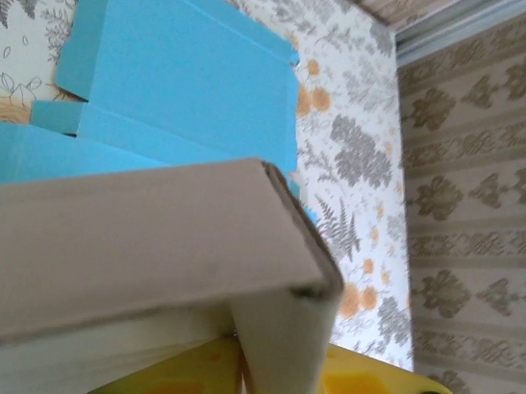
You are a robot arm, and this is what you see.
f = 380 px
**Give the straight-line distance between the teal cardboard sheet at pixel (9, 153) and the tool tip. (in metres)**
0.21 m

